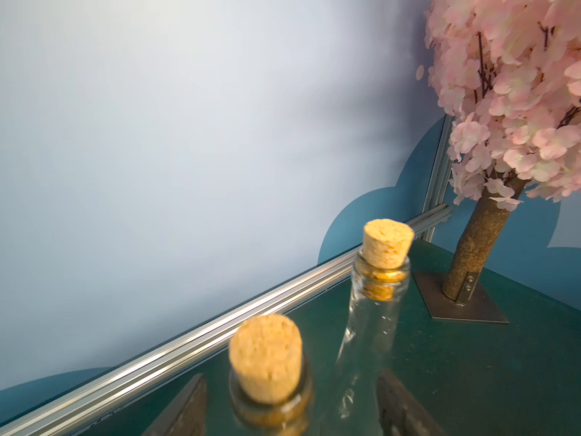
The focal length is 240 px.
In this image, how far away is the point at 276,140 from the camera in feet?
1.26

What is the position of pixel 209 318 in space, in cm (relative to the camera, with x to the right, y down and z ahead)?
(-14.5, 16.9, 42.5)

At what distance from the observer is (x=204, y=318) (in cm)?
41.9

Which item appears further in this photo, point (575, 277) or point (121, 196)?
point (575, 277)

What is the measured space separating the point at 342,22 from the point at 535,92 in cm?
26.8

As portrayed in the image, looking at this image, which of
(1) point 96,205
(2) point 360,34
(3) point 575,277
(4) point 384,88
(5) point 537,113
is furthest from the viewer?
(3) point 575,277

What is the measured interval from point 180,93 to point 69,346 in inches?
13.19

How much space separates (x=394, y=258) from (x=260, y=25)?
325 mm

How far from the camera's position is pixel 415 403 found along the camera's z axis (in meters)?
0.07

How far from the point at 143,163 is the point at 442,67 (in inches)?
18.69

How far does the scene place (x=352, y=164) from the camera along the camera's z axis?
0.50 metres

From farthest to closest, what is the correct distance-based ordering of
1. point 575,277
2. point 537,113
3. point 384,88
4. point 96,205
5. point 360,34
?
point 575,277 → point 384,88 → point 360,34 → point 537,113 → point 96,205

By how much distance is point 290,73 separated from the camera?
0.36 meters

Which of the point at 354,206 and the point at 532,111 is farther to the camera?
the point at 354,206

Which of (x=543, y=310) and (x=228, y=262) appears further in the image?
(x=543, y=310)

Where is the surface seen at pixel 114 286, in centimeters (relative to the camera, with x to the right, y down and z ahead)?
(-23.5, 8.7, 32.0)

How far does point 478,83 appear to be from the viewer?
0.37 metres

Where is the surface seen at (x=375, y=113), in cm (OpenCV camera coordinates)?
(16.3, -18.5, 48.2)

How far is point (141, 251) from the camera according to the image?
1.065ft

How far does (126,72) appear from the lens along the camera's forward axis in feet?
0.86

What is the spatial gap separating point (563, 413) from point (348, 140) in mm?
513

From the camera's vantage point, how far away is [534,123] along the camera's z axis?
319 millimetres

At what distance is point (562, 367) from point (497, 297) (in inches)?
5.99
